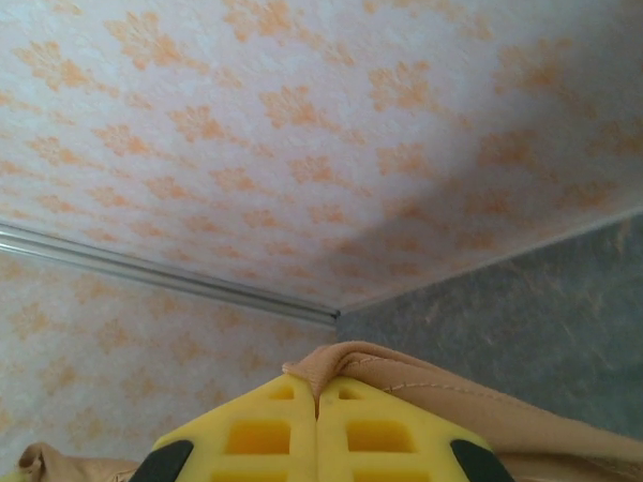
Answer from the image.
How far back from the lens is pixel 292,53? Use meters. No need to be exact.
0.31m.
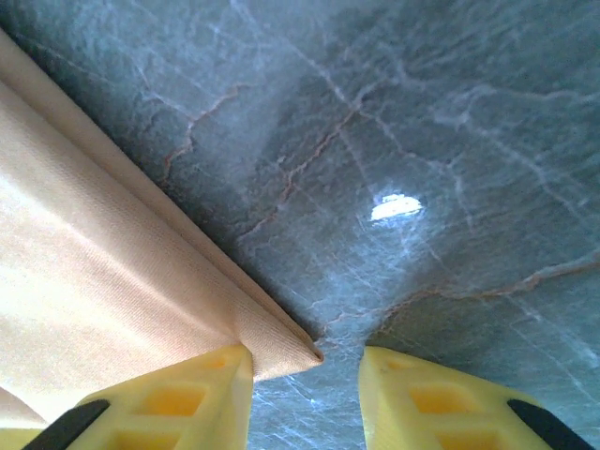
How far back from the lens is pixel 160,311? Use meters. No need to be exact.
0.09m.
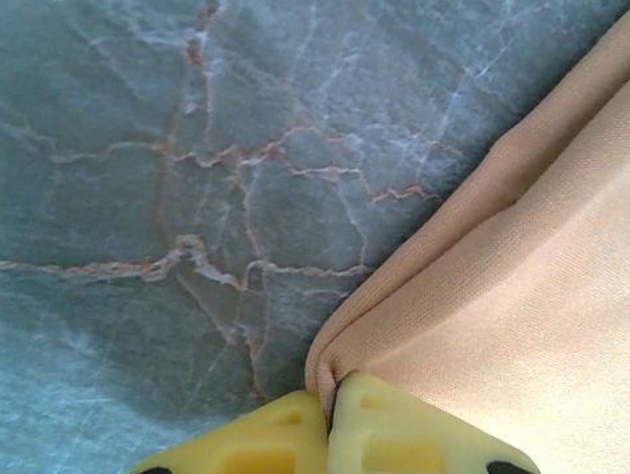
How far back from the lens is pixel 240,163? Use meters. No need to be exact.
0.07m.
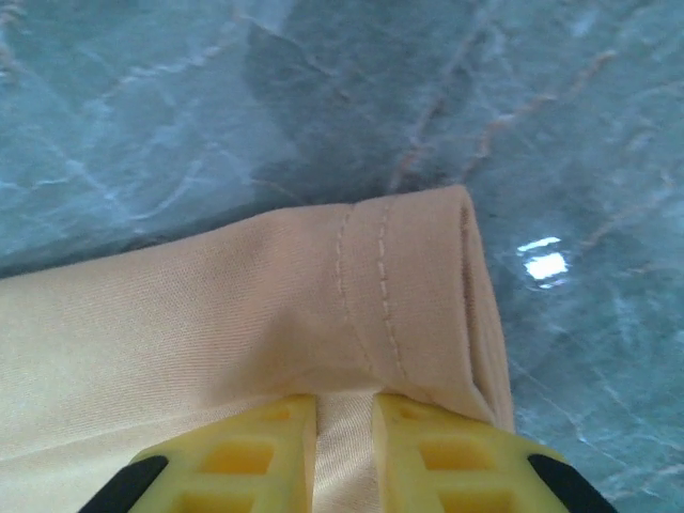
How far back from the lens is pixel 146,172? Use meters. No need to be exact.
0.07m.
